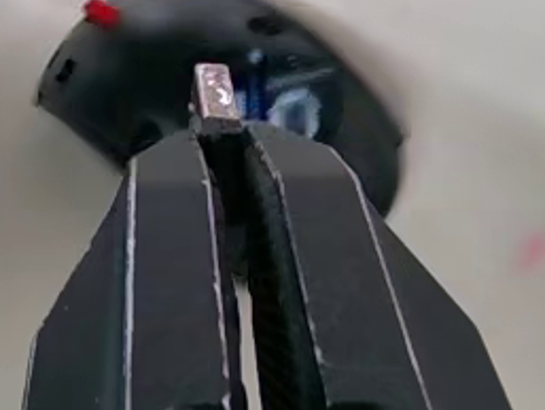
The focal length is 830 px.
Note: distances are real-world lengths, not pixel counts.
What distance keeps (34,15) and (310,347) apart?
0.24 m

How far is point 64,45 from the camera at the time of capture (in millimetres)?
231

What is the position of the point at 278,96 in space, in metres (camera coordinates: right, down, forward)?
(0.001, -0.025, 0.193)

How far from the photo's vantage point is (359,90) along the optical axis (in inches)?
7.85

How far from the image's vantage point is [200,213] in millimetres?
76

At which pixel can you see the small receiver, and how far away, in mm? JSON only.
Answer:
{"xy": [215, 92], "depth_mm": 106}

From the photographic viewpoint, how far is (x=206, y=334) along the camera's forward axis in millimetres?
66

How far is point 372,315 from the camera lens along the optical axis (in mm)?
68

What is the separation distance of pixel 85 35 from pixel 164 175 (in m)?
0.16

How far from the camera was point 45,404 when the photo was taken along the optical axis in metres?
0.06

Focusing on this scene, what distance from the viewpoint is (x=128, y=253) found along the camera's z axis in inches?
2.78

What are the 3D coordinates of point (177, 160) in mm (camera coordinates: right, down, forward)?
(-10, -4, 84)

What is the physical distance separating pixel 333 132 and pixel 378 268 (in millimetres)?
120

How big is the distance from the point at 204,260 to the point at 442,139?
146 millimetres

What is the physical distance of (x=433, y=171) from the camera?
0.672 feet
